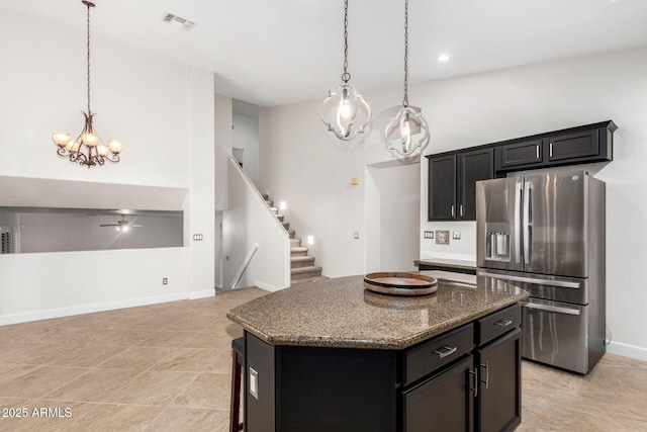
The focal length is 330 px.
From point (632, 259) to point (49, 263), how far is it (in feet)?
21.3

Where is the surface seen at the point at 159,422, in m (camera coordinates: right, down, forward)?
(-1.05, 1.32, 2.12)

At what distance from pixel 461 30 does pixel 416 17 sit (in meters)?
0.54

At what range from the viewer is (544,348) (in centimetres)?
303

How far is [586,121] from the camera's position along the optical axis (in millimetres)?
3457

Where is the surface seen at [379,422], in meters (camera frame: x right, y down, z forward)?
(0.21, 0.79, 1.26)

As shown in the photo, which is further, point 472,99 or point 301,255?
point 301,255

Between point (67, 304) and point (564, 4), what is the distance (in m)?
6.28

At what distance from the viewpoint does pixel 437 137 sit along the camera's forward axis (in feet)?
15.7

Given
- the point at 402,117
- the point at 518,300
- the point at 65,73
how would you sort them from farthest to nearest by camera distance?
the point at 65,73 > the point at 402,117 > the point at 518,300

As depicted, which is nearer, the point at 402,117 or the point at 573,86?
the point at 402,117

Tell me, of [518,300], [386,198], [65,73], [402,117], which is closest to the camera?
[518,300]

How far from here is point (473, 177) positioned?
403 cm

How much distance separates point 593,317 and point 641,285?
670 mm

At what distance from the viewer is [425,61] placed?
13.9ft

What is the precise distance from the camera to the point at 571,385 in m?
2.70

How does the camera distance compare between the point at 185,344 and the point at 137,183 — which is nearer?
the point at 185,344

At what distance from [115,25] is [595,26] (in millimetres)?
5121

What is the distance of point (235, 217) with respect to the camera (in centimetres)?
680

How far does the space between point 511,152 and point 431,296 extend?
8.62 feet

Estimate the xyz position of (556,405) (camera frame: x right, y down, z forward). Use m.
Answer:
(1.70, 1.38, 2.42)

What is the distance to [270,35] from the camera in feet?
13.1

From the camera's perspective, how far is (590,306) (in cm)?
292
